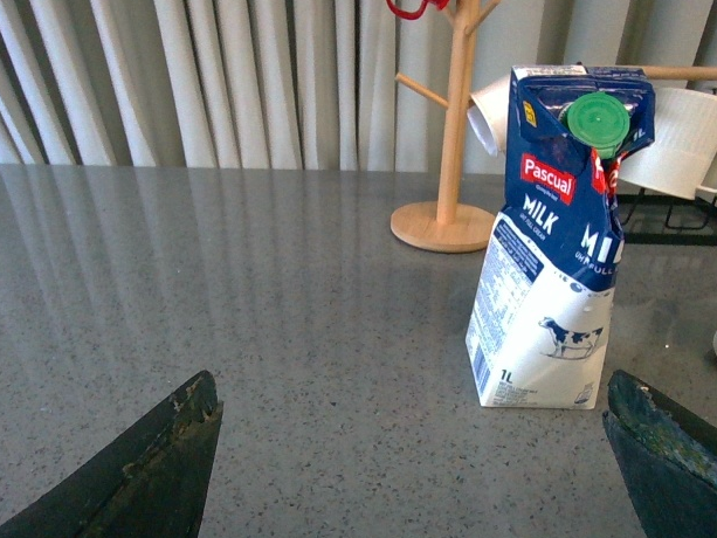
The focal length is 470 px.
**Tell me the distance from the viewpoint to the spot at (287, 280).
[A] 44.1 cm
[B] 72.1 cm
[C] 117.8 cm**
[A]

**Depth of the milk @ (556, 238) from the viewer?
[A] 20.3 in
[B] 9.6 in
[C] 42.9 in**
[B]

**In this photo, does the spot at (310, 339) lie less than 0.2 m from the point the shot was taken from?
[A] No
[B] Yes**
[A]

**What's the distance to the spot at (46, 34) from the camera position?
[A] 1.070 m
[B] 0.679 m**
[B]

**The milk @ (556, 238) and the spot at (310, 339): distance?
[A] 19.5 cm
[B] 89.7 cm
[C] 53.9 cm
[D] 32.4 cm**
[A]

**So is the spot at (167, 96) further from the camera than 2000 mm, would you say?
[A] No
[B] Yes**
[A]

